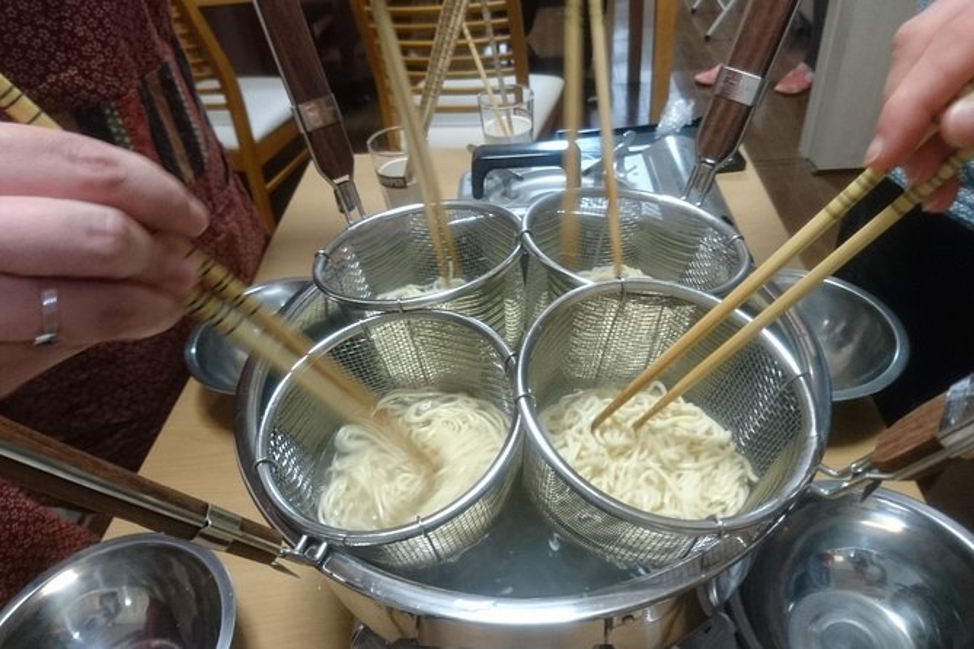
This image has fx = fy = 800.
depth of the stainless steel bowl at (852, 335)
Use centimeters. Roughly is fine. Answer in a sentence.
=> It's roughly 51 cm from the lens.
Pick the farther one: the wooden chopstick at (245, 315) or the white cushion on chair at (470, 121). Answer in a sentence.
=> The white cushion on chair is further away.
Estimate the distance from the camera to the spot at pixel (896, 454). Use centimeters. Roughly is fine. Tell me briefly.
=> About 30 cm from the camera.
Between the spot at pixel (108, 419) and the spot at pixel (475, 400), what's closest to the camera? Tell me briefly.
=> Closer: the spot at pixel (475, 400)
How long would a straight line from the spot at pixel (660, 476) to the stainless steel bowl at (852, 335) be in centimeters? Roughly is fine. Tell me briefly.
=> Estimated: 18 cm.
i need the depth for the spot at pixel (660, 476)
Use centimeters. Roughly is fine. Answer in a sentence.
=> That's 43 cm.
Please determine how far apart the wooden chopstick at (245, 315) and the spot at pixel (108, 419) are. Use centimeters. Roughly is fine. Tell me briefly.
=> Looks like 34 cm.
